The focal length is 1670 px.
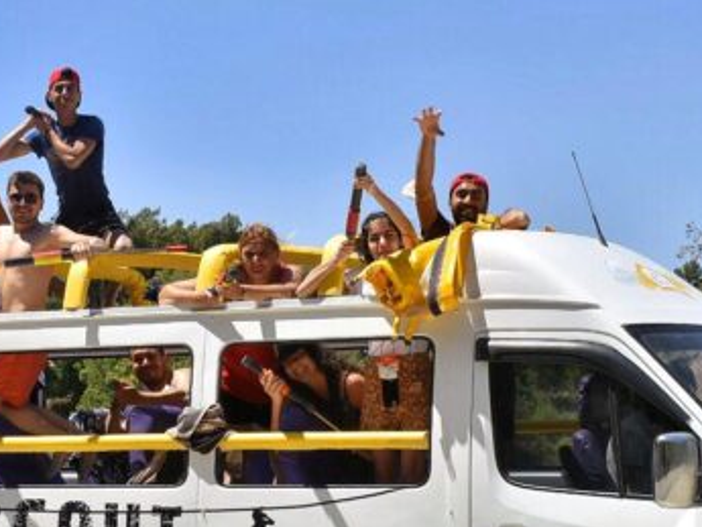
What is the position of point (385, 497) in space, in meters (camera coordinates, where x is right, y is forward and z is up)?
(0.17, 7.91, -1.12)

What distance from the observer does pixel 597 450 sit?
760 cm

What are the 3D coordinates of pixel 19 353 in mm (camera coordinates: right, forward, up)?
(-1776, 8914, -480)

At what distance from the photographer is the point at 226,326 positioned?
27.7ft

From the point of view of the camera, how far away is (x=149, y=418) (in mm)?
8622

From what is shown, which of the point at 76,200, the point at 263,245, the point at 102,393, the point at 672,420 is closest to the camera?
the point at 672,420

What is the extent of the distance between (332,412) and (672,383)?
1714 mm

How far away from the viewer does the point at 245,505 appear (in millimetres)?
8217

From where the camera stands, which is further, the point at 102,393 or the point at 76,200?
the point at 102,393

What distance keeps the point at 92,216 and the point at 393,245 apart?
2683 millimetres

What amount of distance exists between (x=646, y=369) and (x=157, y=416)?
2.58 m

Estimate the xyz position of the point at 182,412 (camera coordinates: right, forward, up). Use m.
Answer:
(-0.85, 8.35, -0.75)

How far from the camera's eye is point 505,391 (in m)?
7.83

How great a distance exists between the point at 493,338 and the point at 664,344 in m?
0.80

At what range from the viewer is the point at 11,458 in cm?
885

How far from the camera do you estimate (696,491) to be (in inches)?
286

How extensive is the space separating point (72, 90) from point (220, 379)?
9.90 feet

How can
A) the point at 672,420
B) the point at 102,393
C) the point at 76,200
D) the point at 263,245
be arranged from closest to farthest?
the point at 672,420
the point at 263,245
the point at 76,200
the point at 102,393

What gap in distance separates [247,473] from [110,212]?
116 inches

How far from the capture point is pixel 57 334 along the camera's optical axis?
29.0 feet

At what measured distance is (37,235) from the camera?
31.4 feet

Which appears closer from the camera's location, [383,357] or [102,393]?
[383,357]
